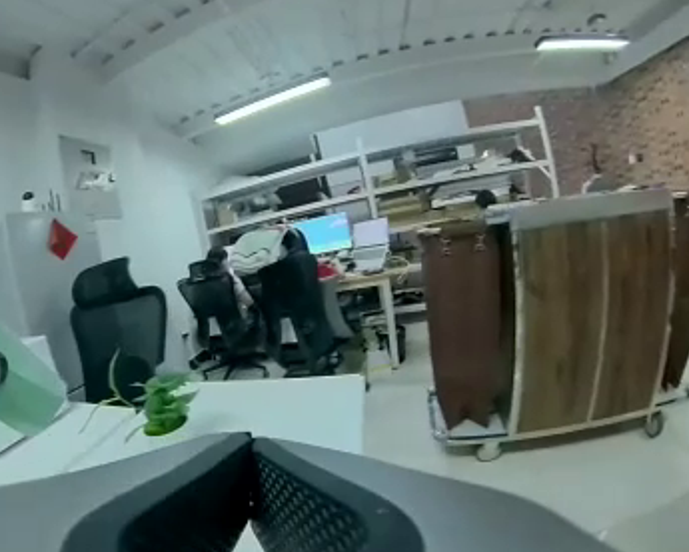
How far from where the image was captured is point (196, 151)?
355.0cm

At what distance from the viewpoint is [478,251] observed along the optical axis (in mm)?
1123

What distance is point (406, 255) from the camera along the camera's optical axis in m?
3.400

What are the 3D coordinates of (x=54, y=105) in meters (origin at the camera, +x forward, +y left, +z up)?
(1.215, 1.777, 1.185)

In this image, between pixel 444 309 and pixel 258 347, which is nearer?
pixel 444 309

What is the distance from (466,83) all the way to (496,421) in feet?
12.511

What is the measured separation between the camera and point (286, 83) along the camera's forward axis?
3.098 m

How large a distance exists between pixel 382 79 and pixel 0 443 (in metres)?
4.412

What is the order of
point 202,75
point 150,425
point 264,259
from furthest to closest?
point 202,75 > point 264,259 > point 150,425

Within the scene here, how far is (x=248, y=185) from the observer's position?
10.511ft

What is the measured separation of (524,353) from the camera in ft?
3.699

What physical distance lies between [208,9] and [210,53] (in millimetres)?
634

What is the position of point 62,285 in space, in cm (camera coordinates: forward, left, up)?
(95.2, 122.5, -3.2)

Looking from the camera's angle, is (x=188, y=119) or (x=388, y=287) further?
(x=188, y=119)

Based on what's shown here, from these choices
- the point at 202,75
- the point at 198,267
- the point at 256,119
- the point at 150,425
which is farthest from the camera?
the point at 256,119

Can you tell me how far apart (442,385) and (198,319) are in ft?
6.223

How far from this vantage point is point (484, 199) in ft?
8.108

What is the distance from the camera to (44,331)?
82.7 cm

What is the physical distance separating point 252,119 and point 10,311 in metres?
3.612

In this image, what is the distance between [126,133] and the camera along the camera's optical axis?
75.85 inches

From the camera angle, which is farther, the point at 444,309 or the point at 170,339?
the point at 170,339

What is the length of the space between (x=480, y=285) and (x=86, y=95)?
8.973 feet

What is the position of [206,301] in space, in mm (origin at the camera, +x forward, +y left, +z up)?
(2195, 1075, -198)
